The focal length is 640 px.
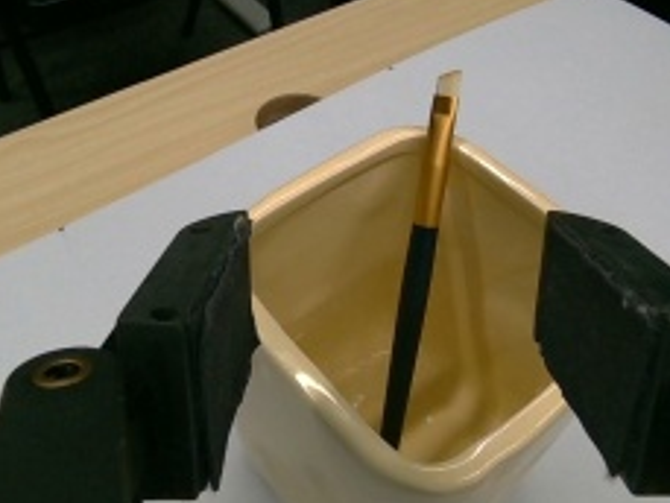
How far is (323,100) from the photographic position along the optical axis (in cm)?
35.3

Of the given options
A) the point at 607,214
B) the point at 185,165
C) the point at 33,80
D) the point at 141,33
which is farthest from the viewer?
the point at 141,33

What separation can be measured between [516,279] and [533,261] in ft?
0.036

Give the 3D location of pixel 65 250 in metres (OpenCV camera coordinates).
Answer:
(-0.118, -0.001, 0.283)

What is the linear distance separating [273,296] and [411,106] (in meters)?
0.206

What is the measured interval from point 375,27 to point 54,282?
27.8 centimetres

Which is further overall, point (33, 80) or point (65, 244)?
point (33, 80)

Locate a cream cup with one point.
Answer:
(373, 396)

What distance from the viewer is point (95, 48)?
1.413 meters

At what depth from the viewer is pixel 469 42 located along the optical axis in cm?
39.1

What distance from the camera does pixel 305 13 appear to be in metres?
1.515

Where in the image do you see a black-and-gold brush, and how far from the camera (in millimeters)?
[416, 282], 159 millimeters

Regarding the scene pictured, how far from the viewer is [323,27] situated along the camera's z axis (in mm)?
437

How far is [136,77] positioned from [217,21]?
262 mm

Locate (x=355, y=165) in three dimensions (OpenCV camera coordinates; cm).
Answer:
(0.6, -2.2, 16.6)

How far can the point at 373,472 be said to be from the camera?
0.387 feet

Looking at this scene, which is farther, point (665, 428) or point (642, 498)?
point (642, 498)

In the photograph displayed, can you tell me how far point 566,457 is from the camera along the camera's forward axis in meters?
0.230

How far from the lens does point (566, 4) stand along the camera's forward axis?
42.5 centimetres
